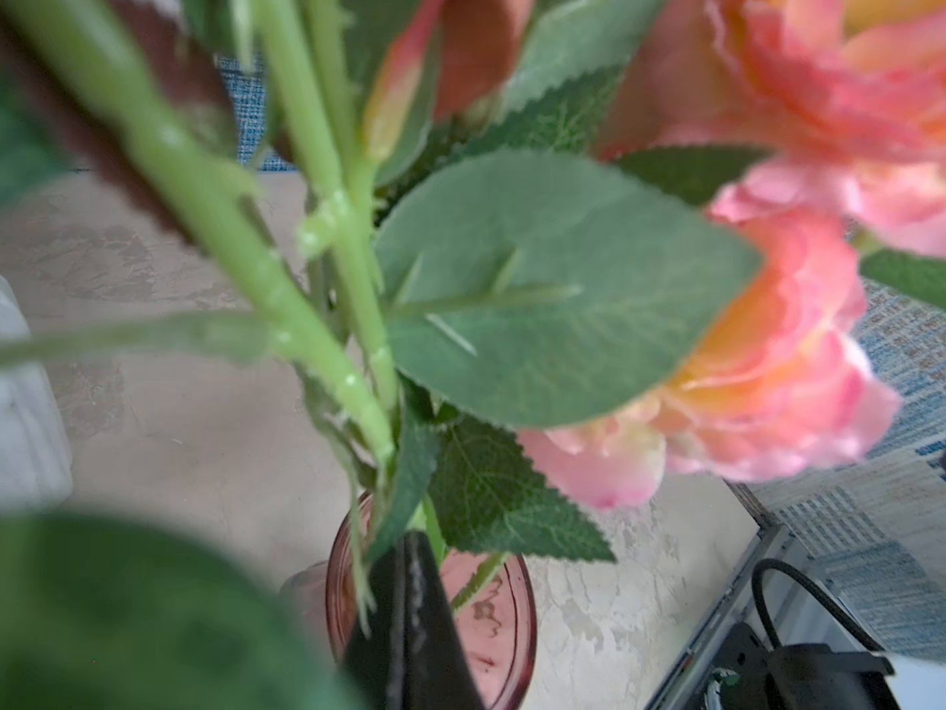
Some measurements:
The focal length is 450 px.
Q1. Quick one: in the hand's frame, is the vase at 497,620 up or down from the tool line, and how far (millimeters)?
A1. down by 120 millimeters

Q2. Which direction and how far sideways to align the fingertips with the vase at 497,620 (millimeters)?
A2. right by 41 millimeters

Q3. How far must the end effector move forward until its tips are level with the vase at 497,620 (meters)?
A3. 0.057 meters

